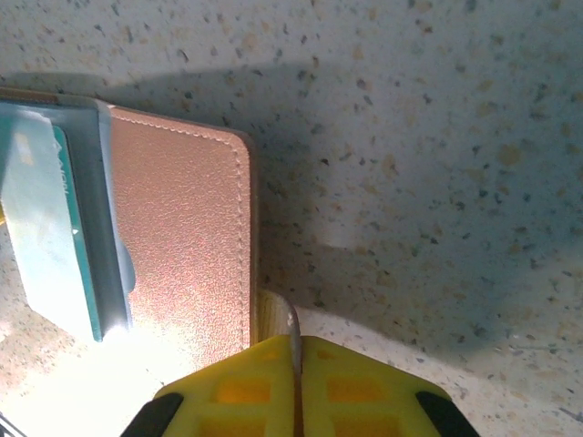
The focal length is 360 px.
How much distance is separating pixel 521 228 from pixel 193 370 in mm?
109

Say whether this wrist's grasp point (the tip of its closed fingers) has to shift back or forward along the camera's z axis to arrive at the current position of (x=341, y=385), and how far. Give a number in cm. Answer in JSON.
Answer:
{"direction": "back", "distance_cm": 2.3}

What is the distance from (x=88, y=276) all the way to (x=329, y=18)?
11.6 cm

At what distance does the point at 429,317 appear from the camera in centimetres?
9.1

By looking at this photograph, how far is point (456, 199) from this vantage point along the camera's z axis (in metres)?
0.079

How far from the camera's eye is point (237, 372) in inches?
2.79

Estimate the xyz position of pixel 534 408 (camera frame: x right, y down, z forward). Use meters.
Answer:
(0.058, 0.045, 0.085)

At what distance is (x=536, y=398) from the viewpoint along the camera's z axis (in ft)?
0.277

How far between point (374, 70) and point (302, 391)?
0.221ft

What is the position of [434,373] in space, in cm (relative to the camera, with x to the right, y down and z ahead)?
(3.8, 4.1, 9.5)

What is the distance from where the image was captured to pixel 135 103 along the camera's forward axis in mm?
116

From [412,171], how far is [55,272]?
0.141m

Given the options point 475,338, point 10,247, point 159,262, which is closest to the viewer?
point 475,338

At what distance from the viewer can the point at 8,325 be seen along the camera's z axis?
0.761ft

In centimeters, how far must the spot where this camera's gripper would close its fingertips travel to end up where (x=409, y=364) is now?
3.1

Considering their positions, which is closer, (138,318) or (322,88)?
(322,88)

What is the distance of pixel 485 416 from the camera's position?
3.62 inches

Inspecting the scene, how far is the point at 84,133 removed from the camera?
111 millimetres

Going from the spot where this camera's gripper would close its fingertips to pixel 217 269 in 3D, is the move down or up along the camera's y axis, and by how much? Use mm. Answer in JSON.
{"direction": "up", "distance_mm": 21}

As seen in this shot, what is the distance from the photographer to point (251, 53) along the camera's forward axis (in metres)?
0.091

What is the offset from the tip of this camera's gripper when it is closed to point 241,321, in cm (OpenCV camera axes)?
(-1.6, -0.6, 1.0)

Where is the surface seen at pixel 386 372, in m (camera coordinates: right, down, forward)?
(0.018, 0.029, 0.069)

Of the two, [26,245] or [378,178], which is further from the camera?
[26,245]

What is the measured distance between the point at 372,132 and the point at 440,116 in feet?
0.049

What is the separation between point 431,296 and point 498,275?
0.053 ft

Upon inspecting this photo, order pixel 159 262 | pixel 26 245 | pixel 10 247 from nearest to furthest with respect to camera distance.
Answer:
pixel 159 262 < pixel 26 245 < pixel 10 247
